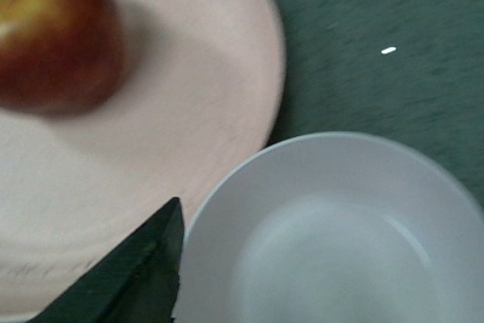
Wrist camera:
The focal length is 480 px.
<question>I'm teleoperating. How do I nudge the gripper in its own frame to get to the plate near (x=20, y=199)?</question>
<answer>Left 15.5 centimeters, down 10.3 centimeters, forward 11.8 centimeters.</answer>
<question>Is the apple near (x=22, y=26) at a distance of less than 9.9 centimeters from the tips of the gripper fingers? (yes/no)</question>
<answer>No.</answer>
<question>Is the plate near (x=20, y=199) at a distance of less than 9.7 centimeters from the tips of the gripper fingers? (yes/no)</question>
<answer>No.</answer>
